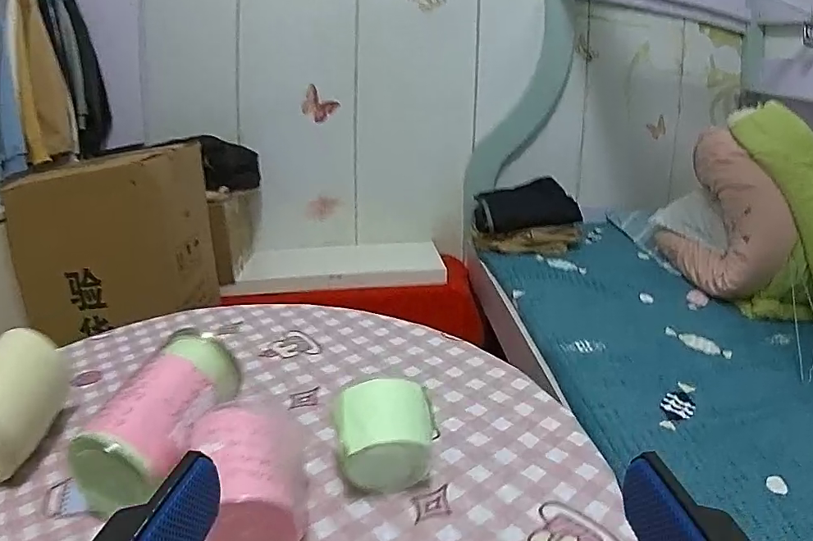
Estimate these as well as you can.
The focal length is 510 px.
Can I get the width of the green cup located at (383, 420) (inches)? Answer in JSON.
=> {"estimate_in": 2.1}
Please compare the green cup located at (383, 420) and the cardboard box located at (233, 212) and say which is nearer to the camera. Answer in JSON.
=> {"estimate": "green cup"}
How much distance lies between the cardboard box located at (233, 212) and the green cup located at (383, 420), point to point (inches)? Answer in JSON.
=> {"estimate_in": 51.5}
